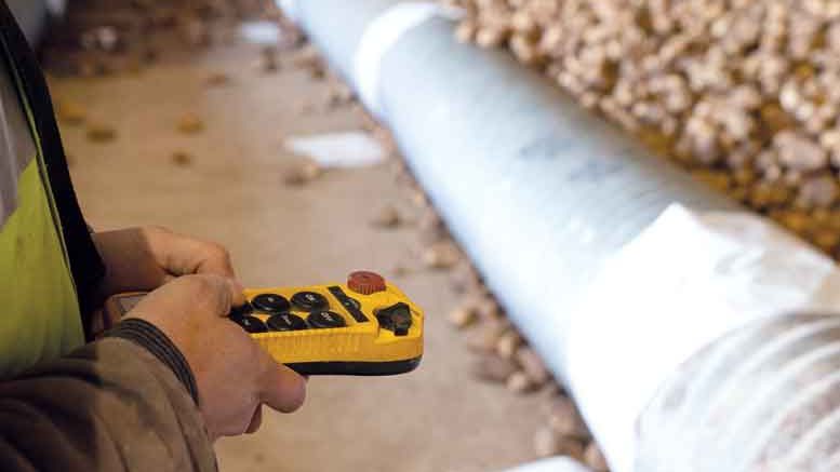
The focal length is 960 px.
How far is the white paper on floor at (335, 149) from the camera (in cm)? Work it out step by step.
Edge pixels: (286, 149), (385, 149)
Actual span: about 23.1 cm
Apparent span = 385 - 286 = 99 px
Depth = focal length * actual span / apparent span = 960 * 23.1 / 99 = 224.0 cm
